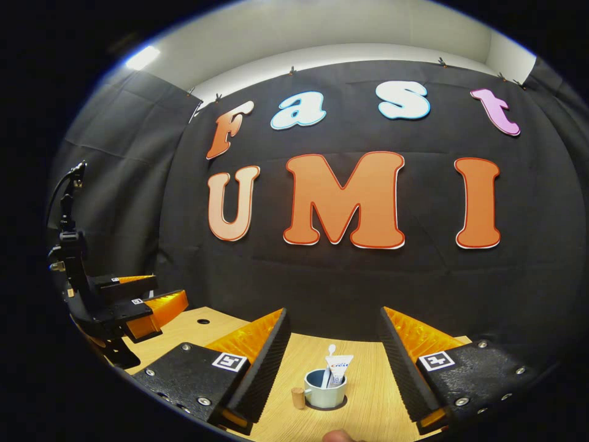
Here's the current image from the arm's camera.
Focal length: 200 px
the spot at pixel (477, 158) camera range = 31.6 centimeters
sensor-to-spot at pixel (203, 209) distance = 76.4 centimeters
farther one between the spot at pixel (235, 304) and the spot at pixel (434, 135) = The spot at pixel (235, 304)
